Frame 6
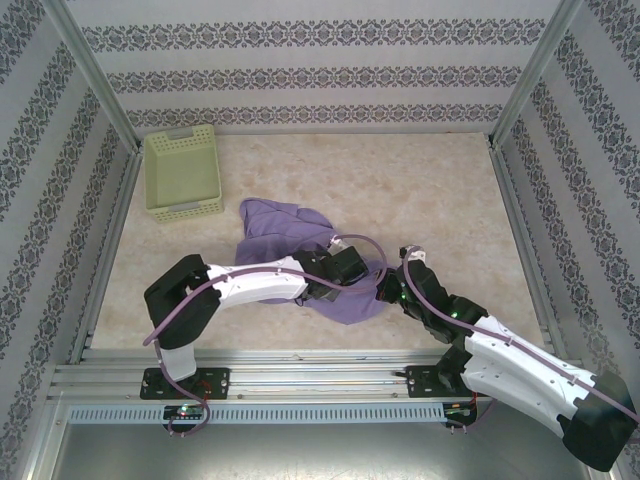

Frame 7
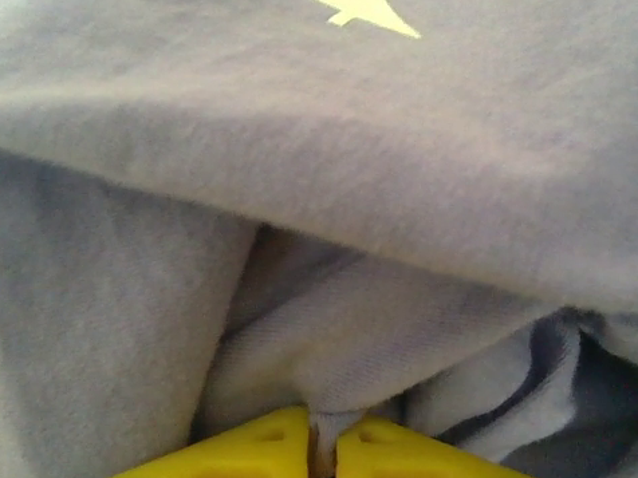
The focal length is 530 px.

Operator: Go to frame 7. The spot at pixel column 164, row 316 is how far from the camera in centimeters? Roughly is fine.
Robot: 7
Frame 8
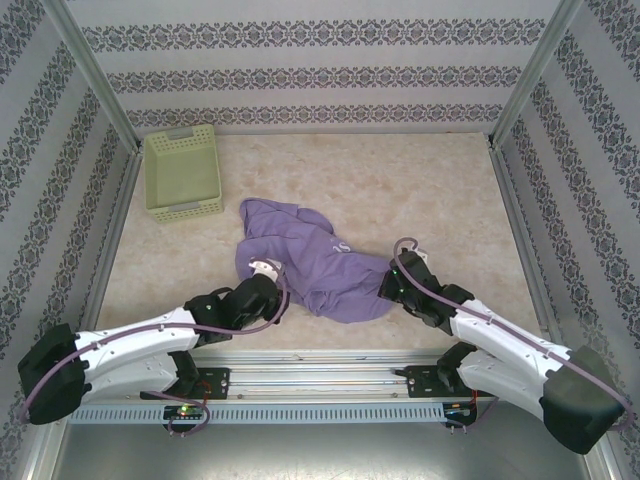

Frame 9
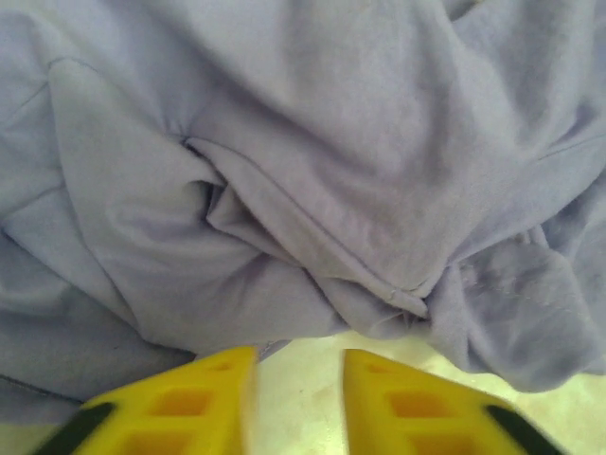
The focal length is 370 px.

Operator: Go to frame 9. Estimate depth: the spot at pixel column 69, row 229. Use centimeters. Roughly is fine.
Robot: 16
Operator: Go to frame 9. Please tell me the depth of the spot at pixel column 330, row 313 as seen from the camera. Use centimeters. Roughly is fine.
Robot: 17
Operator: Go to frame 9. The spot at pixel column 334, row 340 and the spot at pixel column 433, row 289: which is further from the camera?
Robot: spot at pixel column 334, row 340
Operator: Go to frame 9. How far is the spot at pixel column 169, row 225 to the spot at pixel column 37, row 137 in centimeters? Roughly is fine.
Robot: 7
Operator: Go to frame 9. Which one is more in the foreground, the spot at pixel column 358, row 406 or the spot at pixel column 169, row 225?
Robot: spot at pixel column 358, row 406
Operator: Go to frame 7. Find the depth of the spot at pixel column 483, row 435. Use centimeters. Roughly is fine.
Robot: 8
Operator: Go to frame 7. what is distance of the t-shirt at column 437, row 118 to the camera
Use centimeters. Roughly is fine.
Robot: 6
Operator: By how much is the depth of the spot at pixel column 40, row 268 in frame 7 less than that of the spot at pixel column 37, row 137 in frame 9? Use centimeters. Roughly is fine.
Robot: 10
